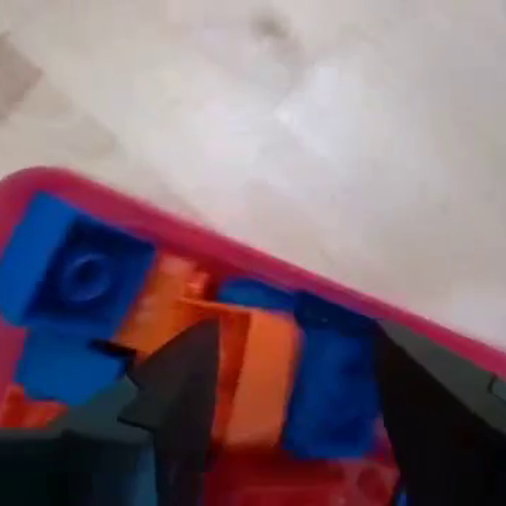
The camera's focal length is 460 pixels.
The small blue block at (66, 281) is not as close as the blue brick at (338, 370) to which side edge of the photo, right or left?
right
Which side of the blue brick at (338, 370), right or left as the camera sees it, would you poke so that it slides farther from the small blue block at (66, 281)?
left
